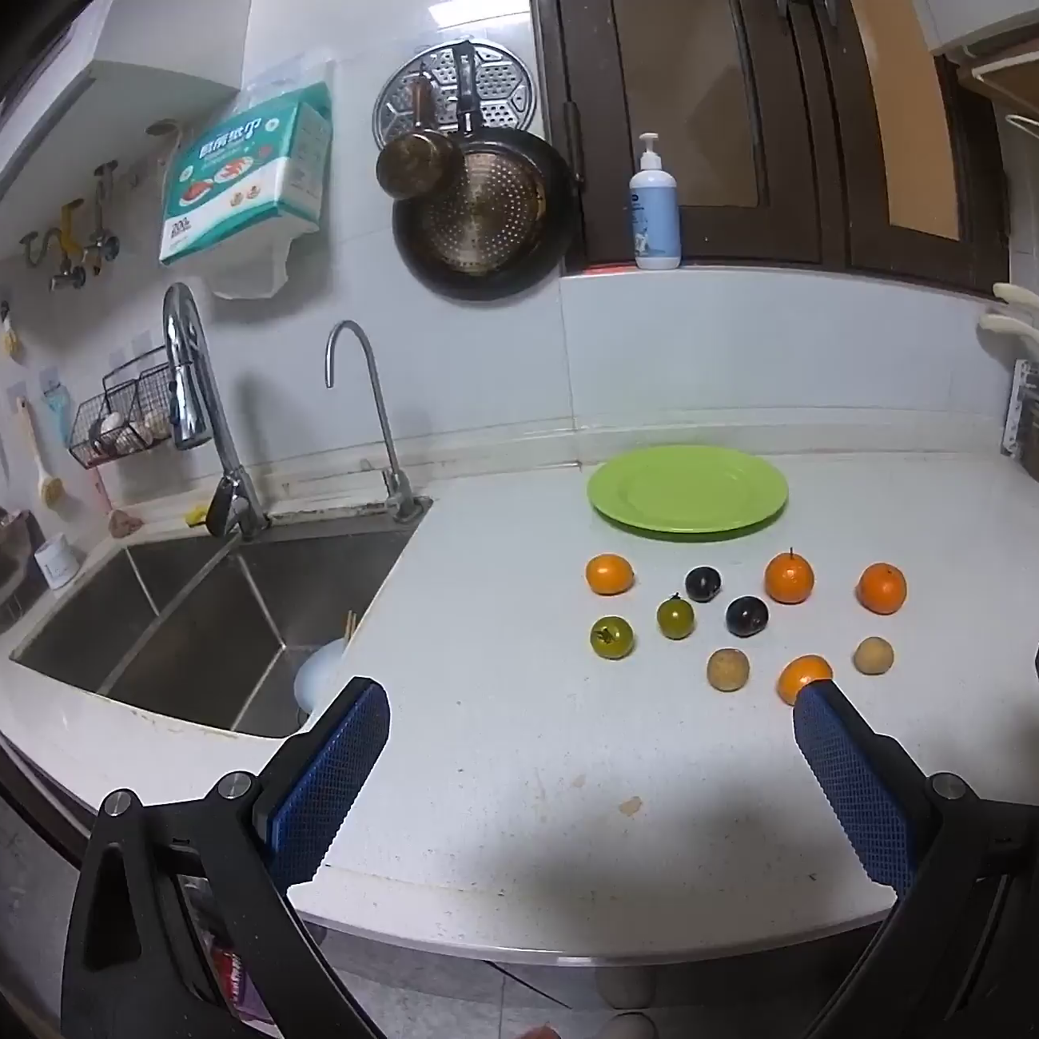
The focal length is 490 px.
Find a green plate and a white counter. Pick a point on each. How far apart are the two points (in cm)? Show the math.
Green plate: at (687, 490), depth ≈ 54.6 cm
White counter: at (518, 760), depth ≈ 26.6 cm
Difference in the image plane ≈ 24.1 cm
Depth difference = 54.6 − 26.6 = 28.0 cm
Straight-line distance = √(difference in the image plane² + depth difference²) = √(24.1² + 28.0²) = 36.9 cm
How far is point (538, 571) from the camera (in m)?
0.438
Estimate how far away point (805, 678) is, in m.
0.269
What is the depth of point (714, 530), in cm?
43.9
